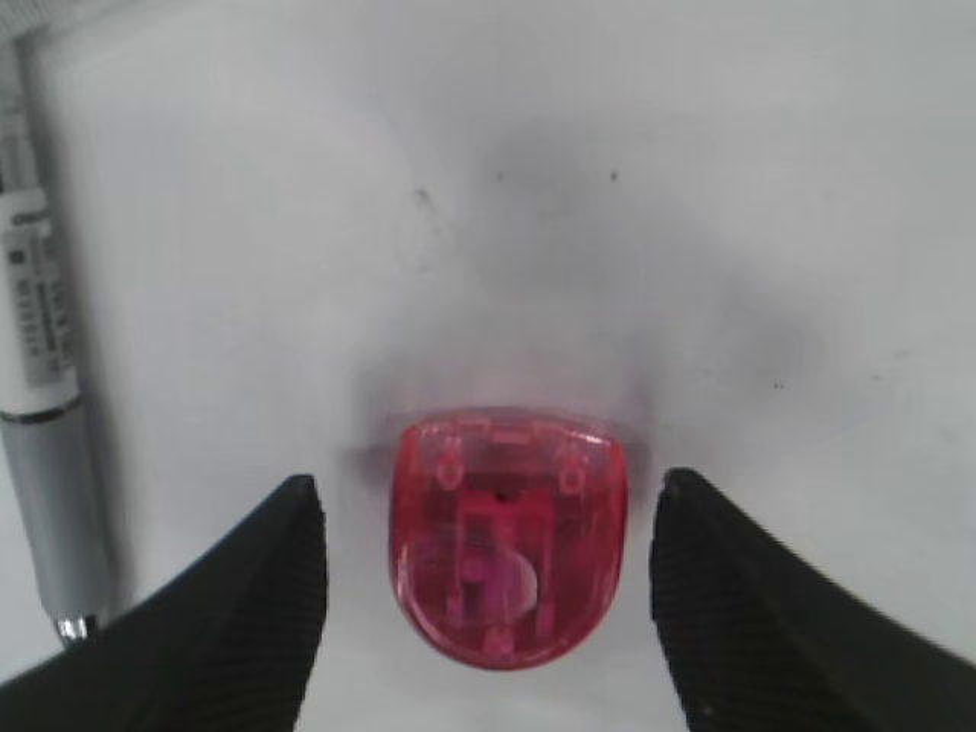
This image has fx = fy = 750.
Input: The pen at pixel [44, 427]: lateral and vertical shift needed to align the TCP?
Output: 6.8 centimeters to the left, 1.2 centimeters up
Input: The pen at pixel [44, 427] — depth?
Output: 11.7 centimeters
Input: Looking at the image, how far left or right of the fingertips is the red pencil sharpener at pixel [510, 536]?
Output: 0.4 centimeters to the right
